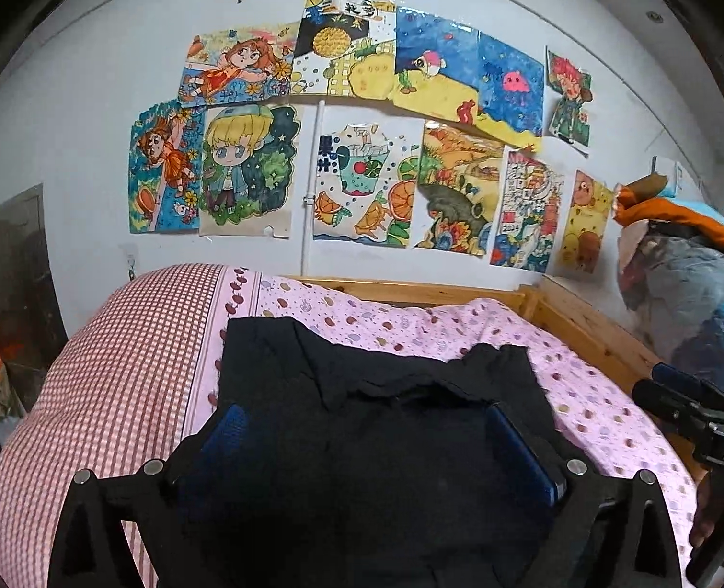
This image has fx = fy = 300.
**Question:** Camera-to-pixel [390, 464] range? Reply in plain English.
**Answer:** The distance from the camera to pixel [390, 464] is 9.6 inches.

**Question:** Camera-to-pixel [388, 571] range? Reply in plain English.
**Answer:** The distance from the camera to pixel [388, 571] is 6.2 inches.

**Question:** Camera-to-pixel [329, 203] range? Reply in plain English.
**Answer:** The distance from the camera to pixel [329, 203] is 28.9 inches.

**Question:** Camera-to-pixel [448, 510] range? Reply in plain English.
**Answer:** The distance from the camera to pixel [448, 510] is 7.8 inches.

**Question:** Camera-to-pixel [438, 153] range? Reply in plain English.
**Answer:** The distance from the camera to pixel [438, 153] is 28.2 inches.

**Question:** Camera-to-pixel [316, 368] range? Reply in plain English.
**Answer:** The distance from the camera to pixel [316, 368] is 14.6 inches.

